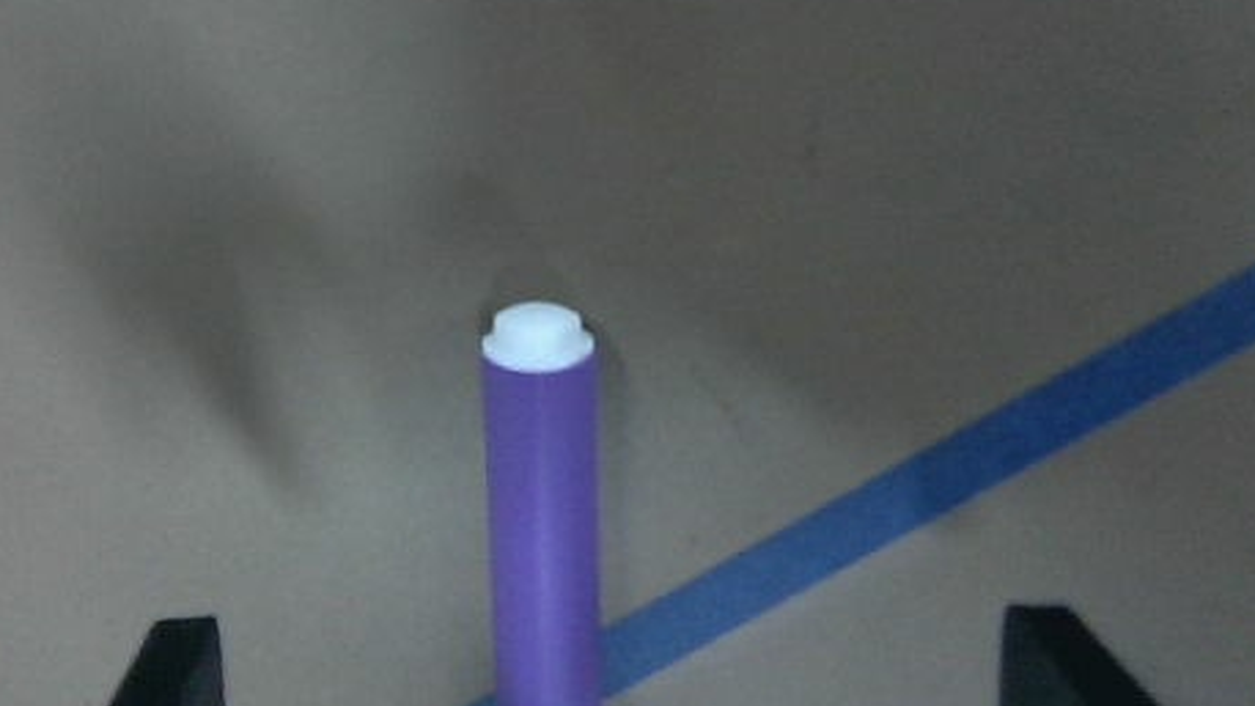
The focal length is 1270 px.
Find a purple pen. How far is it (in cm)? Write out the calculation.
Pixel: (542, 424)
Edges: (492, 571), (596, 569)
Size in pixels = √((596 − 492)² + (571 − 569)²) = 104 px
Real size ≈ 1.5 cm
Depth = focal length × real size ÷ size in pixels = 1270 × 1.5 ÷ 104 = 18.3 cm
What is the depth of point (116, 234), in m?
0.185
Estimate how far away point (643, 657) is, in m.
0.190
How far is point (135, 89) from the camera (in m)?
0.180
